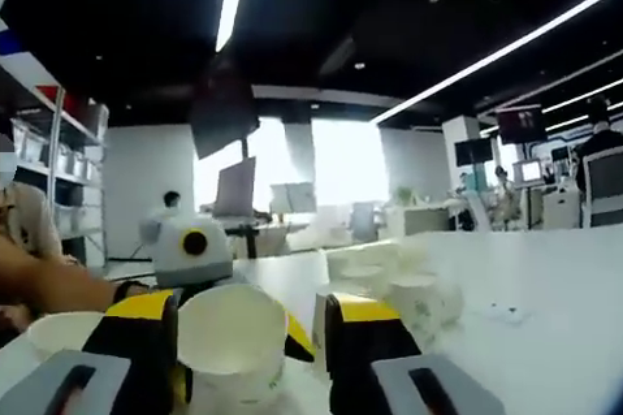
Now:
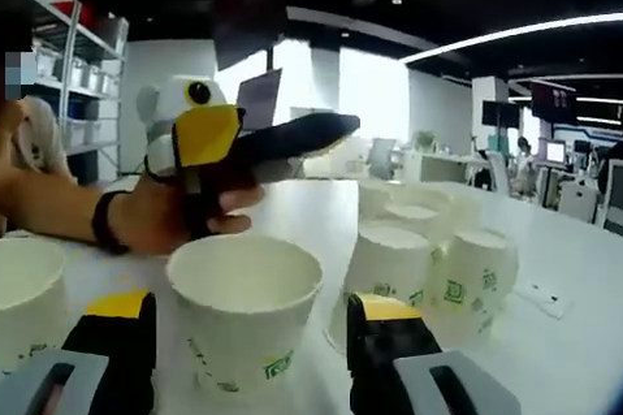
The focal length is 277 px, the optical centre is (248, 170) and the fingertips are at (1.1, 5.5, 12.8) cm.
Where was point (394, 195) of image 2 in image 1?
[353, 260]
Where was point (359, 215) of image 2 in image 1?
[329, 280]
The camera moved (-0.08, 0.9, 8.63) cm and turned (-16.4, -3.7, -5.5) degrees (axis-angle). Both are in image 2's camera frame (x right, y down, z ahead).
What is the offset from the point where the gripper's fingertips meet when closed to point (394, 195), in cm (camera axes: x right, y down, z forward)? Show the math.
Match in image 1: (353, 260)
Lens distortion: too large to triangulate
Depth ≈ 28.5 cm
Right of the camera ≈ 16.7 cm
Down from the camera ≈ 2.9 cm
Offset = (right, down, depth) - fingertips = (16.7, 2.9, 28.5) - (1.1, 5.5, 12.8) = (15.6, -2.6, 15.7) cm
Would the fingertips close on that exact spot? no
